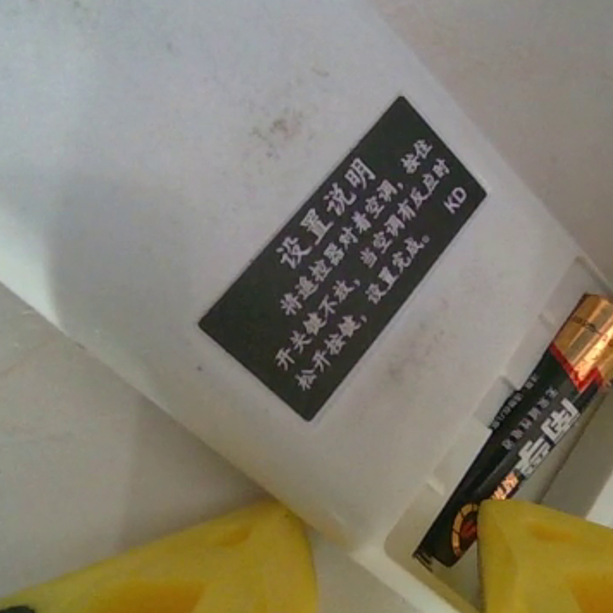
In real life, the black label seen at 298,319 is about 3.7 centimetres long.
